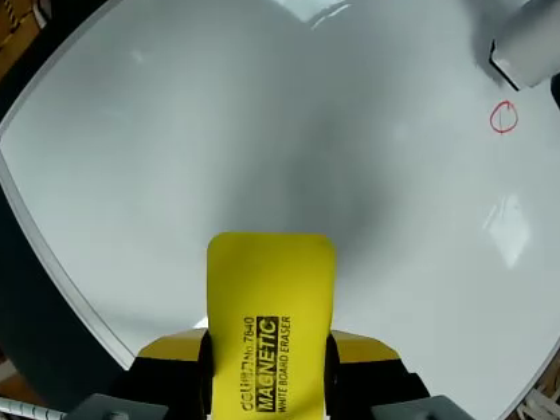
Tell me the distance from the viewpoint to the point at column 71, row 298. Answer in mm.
Roughly 162 millimetres.
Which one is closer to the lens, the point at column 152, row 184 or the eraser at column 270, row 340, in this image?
The eraser at column 270, row 340.
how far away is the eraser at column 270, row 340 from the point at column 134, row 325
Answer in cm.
Roughly 12.5 centimetres.
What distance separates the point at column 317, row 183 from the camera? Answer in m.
Roughly 0.171 metres.
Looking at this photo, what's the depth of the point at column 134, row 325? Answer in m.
Roughly 0.164 metres.
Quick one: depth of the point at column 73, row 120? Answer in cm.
Roughly 16.5 centimetres.
